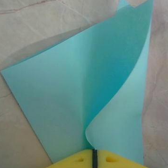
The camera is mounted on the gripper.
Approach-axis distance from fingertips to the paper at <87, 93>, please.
1.2 centimeters

